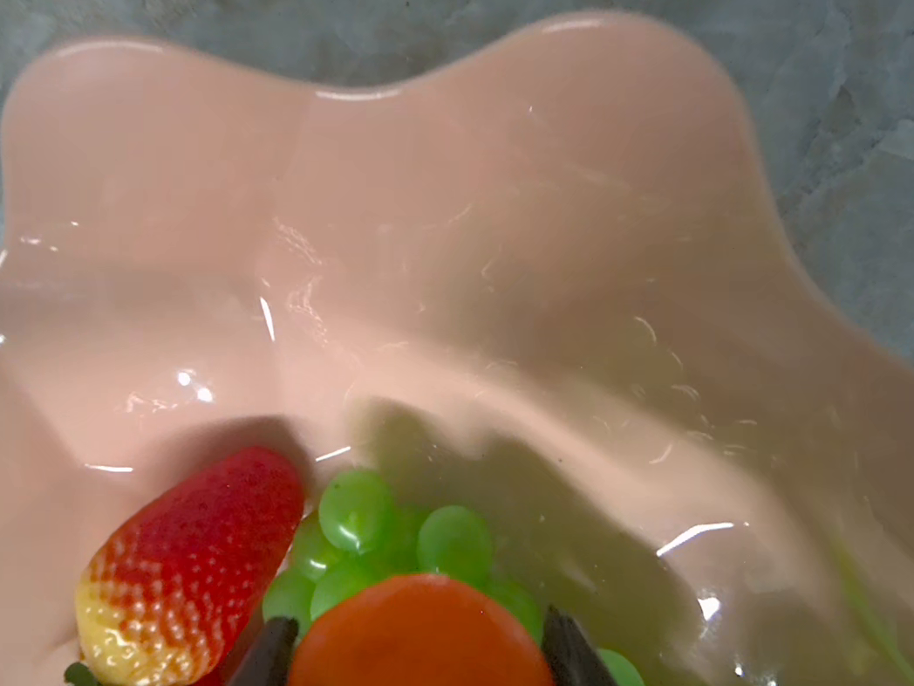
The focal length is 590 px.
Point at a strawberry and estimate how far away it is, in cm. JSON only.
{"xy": [176, 577], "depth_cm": 13.4}
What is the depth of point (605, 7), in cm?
15.3
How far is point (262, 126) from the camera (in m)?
0.117
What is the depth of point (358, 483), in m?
0.139
